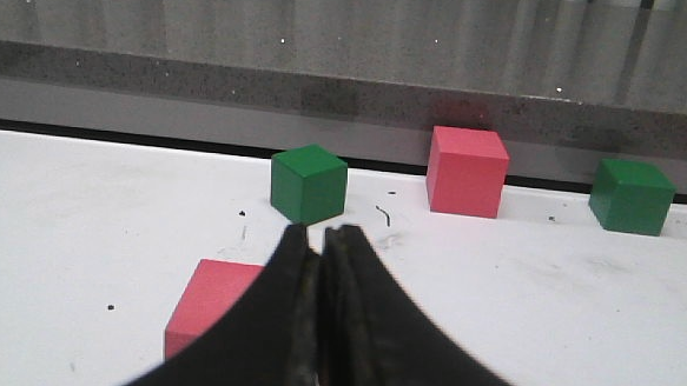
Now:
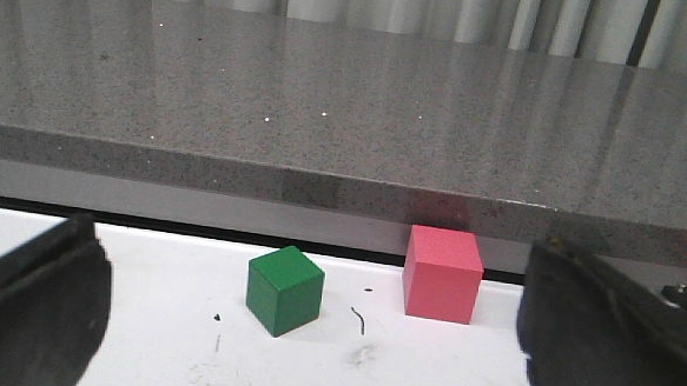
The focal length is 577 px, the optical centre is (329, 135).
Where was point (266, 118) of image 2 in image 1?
[282, 40]
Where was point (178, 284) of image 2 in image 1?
[200, 188]
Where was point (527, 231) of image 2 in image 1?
[551, 128]
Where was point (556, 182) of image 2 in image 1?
[579, 85]
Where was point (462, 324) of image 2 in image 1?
[489, 218]
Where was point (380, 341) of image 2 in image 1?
[406, 231]
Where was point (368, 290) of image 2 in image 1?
[391, 193]
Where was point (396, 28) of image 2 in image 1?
out of view
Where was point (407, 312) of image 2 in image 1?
[432, 209]
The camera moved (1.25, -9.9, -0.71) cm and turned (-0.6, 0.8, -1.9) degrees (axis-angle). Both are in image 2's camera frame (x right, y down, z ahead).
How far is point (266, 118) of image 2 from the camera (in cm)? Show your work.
Same point in image 1: (282, 40)
Lens distortion: small
Corrected for the turn = (282, 40) rotated by (0.6, -0.8, 1.9) degrees = (277, 32)
Shift in y = 32 − 118 = -86 px
Pixels from centre = 32 − 135 = -103 px
Depth = (focal length × move down − pixels from centre × move ahead) / shift = (577 × (-9.9) − (-103) × (-0.71)) / (-86) = (-5712.3 − 73.13) / (-86) = -5785.43 / (-86) = 67.3 cm
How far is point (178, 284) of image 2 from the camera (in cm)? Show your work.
Same point in image 1: (200, 188)
Lens distortion: small
Corrected for the turn = (200, 188) rotated by (0.6, -0.8, 1.9) degrees = (190, 178)
Shift in y = 178 − 284 = -106 px
Pixels from centre = 178 − 135 = 43 px
Depth = (focal length × move down − pixels from centre × move ahead) / shift = (577 × (-9.9) − 43 × (-0.71)) / (-106) = (-5712.3 − (-30.53)) / (-106) = -5681.77 / (-106) = 53.6 cm
